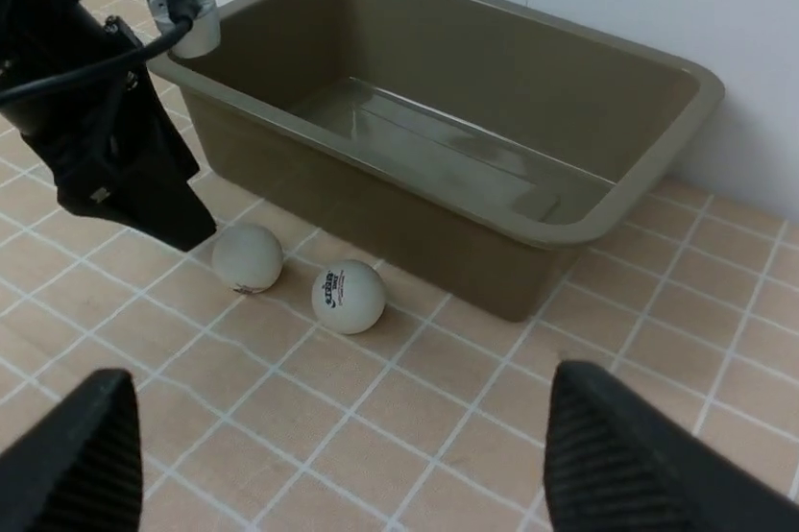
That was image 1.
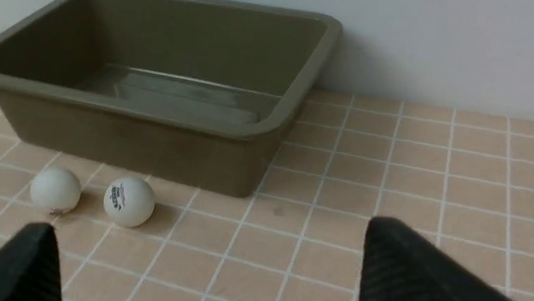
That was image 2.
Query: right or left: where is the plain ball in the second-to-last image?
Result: left
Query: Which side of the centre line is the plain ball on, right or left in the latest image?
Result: left
